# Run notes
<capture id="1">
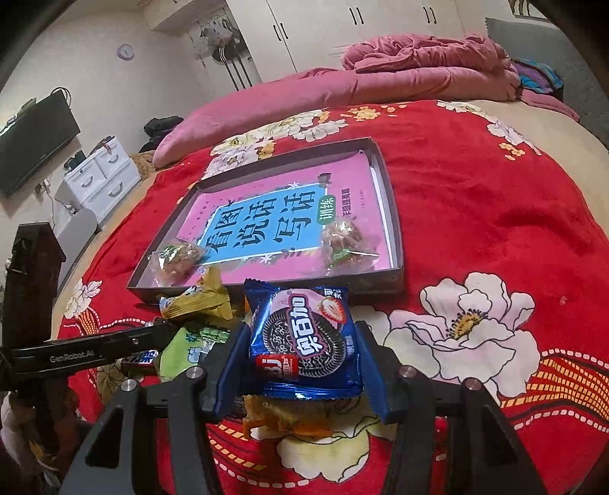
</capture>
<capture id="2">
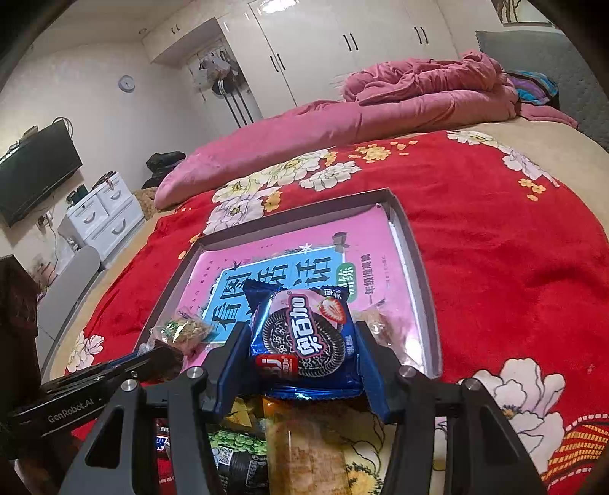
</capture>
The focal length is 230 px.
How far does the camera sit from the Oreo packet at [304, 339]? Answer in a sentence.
The Oreo packet at [304, 339] is at a depth of 10.6 centimetres.

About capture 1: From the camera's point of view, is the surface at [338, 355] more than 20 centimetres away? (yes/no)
no

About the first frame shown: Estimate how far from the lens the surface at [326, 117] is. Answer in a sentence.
From the look of it, the surface at [326, 117] is 41.9 centimetres from the camera.

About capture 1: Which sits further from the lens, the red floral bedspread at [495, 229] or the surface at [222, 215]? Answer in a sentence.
Out of the surface at [222, 215] and the red floral bedspread at [495, 229], the one further from the camera is the surface at [222, 215].

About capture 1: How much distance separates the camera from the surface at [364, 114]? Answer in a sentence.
The distance between the lens and the surface at [364, 114] is 38.6 centimetres.

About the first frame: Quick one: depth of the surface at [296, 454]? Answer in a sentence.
The surface at [296, 454] lies at roughly 10.4 centimetres from the camera.

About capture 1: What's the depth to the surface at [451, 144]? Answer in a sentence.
From the lens, the surface at [451, 144] is about 24.2 centimetres away.

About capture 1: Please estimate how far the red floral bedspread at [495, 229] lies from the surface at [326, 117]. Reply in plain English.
Straight-line distance, the red floral bedspread at [495, 229] to the surface at [326, 117]: 40.1 centimetres.

